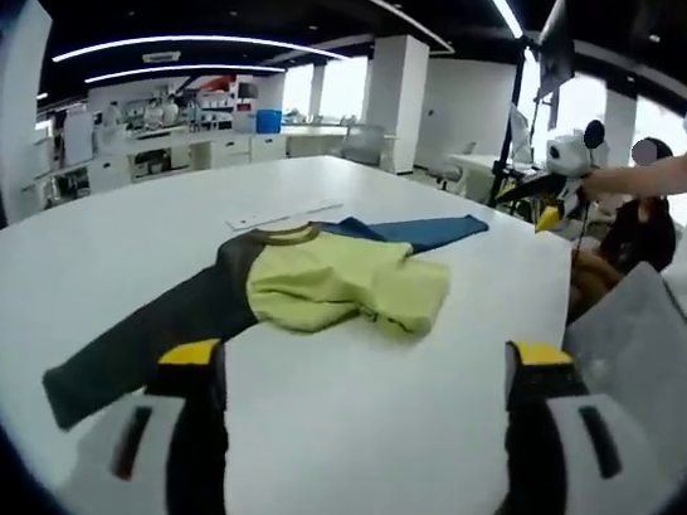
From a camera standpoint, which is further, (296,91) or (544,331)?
(296,91)

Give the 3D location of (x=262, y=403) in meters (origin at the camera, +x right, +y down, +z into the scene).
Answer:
(-0.077, 0.137, 0.213)

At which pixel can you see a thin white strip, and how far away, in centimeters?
(284, 215), 58.3 centimeters

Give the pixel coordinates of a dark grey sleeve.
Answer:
(141,349)

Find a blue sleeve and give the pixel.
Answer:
(422,231)

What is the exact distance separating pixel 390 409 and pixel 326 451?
73mm

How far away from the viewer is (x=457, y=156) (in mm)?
2296

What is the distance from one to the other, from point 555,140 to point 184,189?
0.95m

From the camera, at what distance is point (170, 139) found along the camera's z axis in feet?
6.88

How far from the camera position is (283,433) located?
189mm

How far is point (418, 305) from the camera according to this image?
315 millimetres

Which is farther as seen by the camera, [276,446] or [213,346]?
[276,446]

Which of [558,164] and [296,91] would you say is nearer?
[558,164]

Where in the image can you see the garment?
[327,280]

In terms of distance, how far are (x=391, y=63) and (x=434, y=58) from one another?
1.31m

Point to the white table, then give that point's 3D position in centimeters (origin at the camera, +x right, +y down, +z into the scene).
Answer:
(366, 441), at (1.6, 16.0, 18.9)

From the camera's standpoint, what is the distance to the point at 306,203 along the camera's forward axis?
667 millimetres

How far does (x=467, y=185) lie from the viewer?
243.7 cm

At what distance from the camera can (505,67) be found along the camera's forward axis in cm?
324.3

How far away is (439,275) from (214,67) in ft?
23.78

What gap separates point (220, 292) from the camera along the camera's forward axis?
1.103 feet

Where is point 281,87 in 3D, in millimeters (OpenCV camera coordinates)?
(-1750, -4435, 5867)

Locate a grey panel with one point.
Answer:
[649,354]
